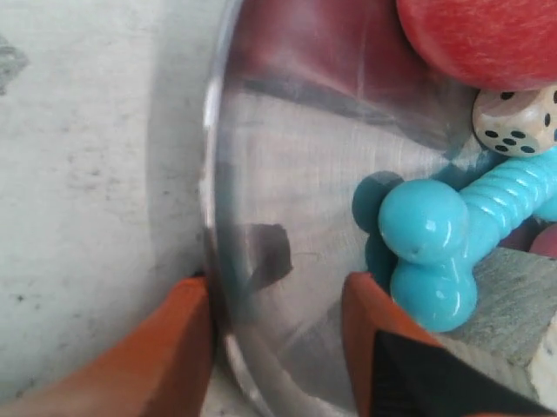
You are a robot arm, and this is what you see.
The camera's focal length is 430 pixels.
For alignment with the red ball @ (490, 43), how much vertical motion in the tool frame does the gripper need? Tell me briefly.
Estimate: 6.7 centimetres up.
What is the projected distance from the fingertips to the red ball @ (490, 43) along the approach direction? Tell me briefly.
About 3.2 centimetres.
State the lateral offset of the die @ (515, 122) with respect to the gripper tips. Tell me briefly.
Just about 9.1 centimetres to the right.
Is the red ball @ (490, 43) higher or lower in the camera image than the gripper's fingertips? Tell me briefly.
The red ball @ (490, 43) is higher in the camera image.
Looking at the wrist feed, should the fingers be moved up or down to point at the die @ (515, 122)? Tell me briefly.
Direction: up.
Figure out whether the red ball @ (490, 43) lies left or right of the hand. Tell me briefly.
Right.
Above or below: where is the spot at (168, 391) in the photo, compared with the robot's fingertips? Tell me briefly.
In the photo, the spot at (168, 391) is below the robot's fingertips.
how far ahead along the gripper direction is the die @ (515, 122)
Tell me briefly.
6.6 centimetres forward.
